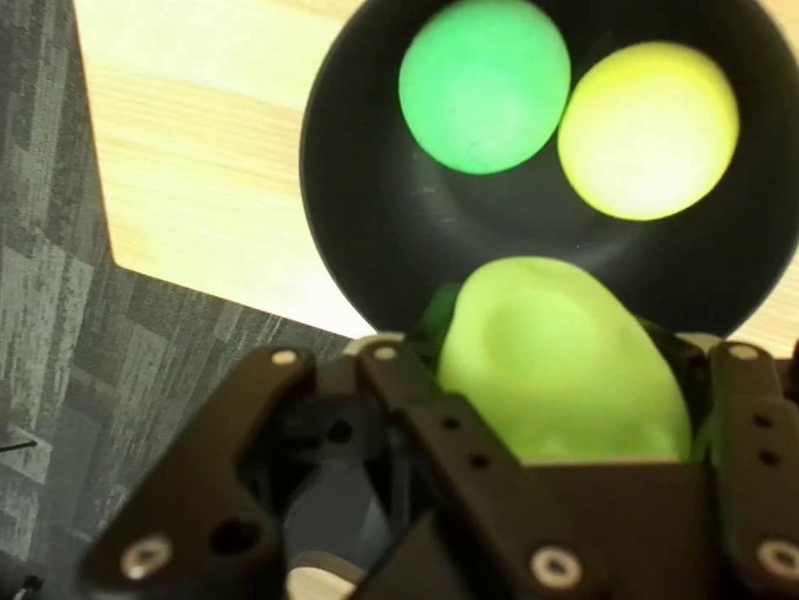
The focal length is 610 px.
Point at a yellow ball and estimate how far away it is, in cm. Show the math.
Pixel: (647, 140)
Opposite edges: (619, 217), (679, 45)
Size in the image = √((679 − 619)² + (217 − 45)²) = 182 px
True size ≈ 5.7 cm
Distance = focal length × true size ÷ size in the image = 610 × 5.7 ÷ 182 = 19.1 cm
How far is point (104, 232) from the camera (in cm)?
150.5
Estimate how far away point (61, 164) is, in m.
1.420
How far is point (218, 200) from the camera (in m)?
0.315
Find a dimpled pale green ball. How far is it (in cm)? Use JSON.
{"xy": [551, 359], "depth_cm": 13.3}
